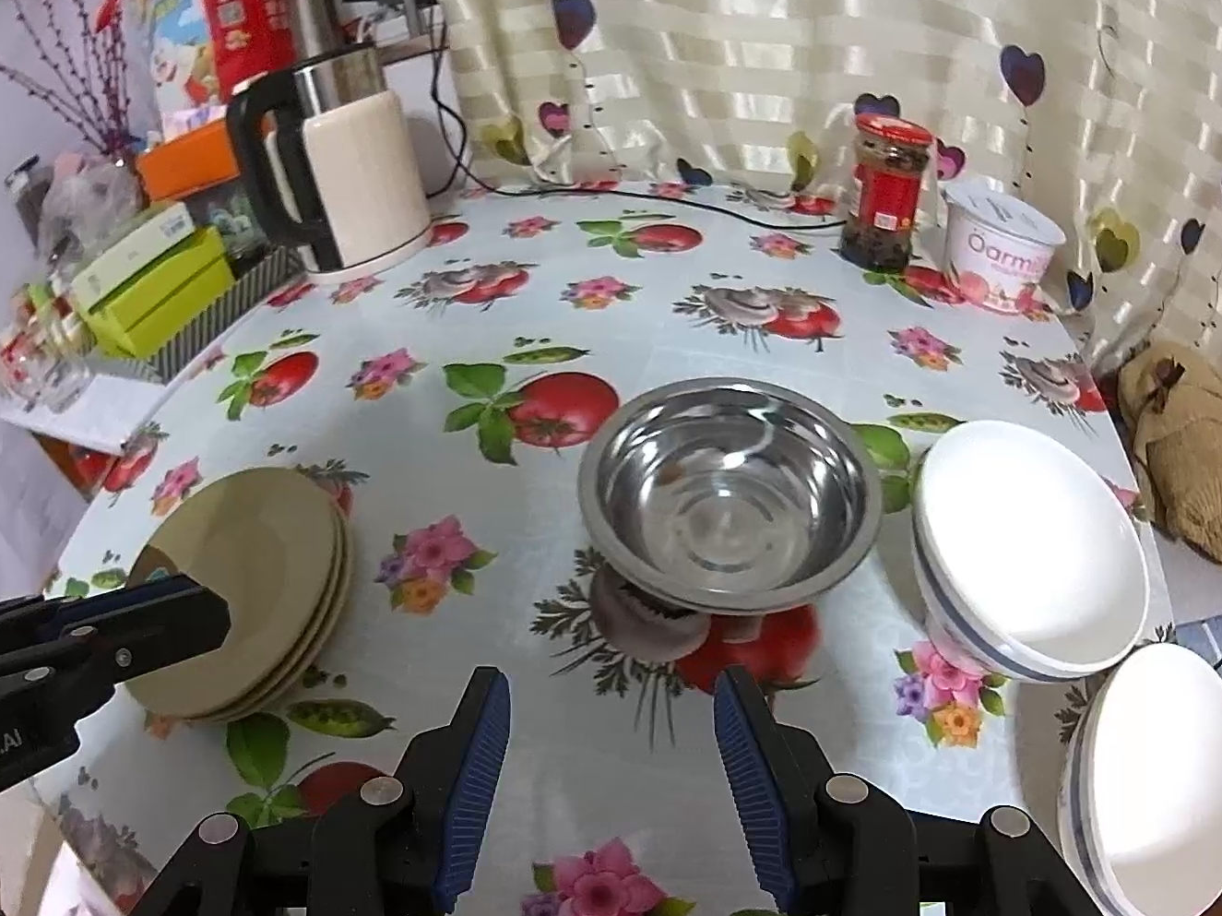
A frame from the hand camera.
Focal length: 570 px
Which direction, left or right, in the image should the kettle be carried to place it onto the red-lidded jar? Answer: right
For a person standing where the camera is and facing the same way, which hand, left or right, is nearer to the white bowl at (1025, 537)? Answer: right
Splitting the picture with one vertical line so the red-lidded jar and the kettle land on different sides, which side gets the red-lidded jar: left or right? Answer: right
